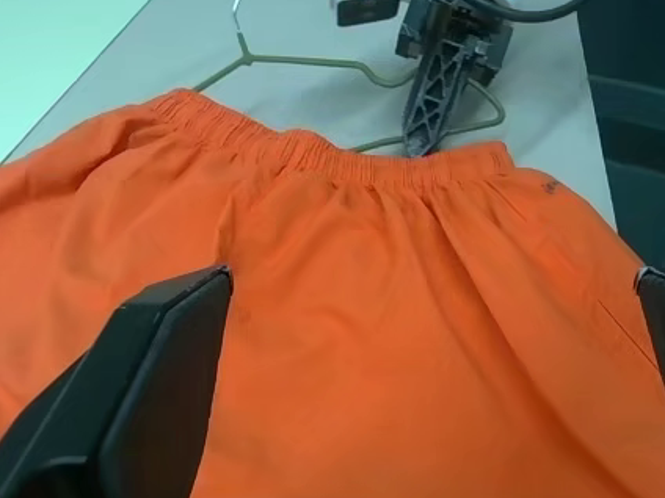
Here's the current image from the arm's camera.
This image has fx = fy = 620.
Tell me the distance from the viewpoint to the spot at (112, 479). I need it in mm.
Approx. 63 mm.
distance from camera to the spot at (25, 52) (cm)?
Approx. 51.6 cm.
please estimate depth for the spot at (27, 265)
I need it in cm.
Approx. 31.9 cm.
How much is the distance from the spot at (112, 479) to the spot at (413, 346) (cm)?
Approx. 20.0 cm.
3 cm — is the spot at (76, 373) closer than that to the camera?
Nope.
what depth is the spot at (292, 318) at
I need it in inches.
Approx. 10.9 in.
